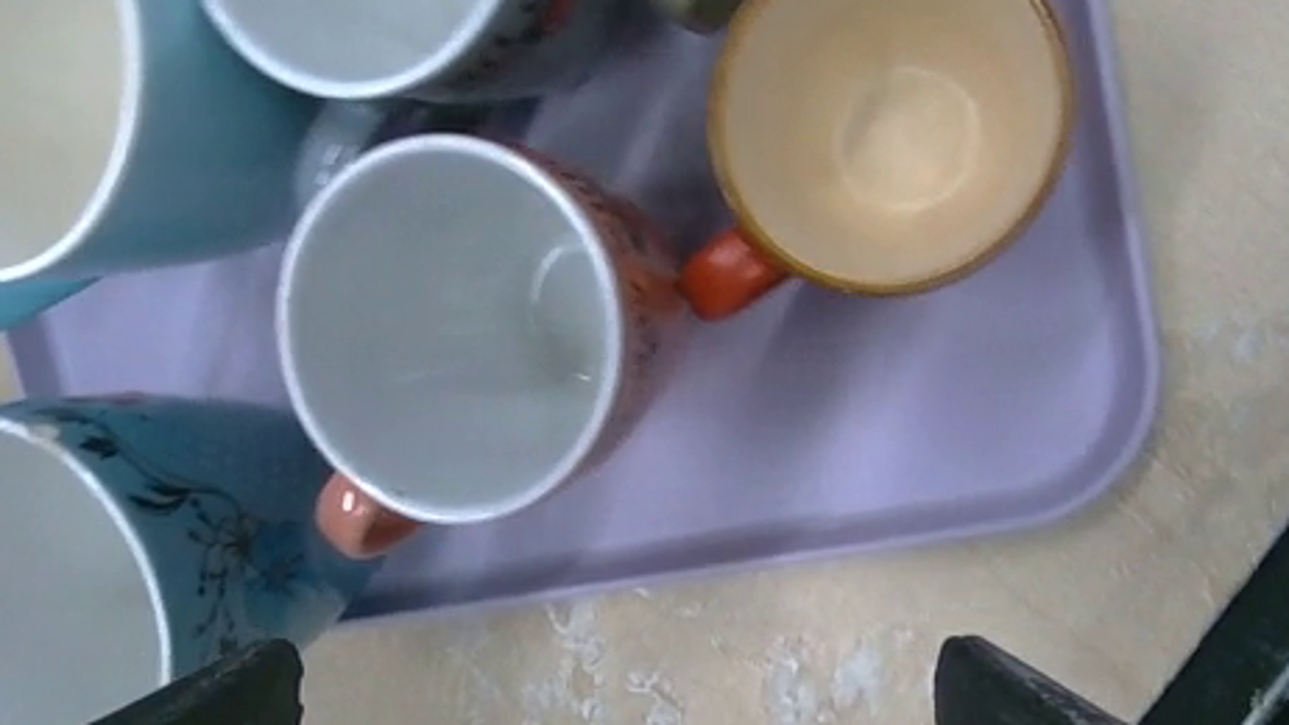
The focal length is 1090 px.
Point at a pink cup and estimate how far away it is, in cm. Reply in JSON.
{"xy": [453, 324], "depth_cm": 23.8}
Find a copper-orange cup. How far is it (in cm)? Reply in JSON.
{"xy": [891, 101], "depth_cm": 24.2}
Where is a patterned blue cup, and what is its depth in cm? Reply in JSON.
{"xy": [6, 589], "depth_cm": 24.8}
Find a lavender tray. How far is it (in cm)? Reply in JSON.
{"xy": [941, 408], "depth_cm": 25.7}
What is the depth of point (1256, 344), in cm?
23.6
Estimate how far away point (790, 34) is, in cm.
20.3
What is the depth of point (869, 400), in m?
0.262
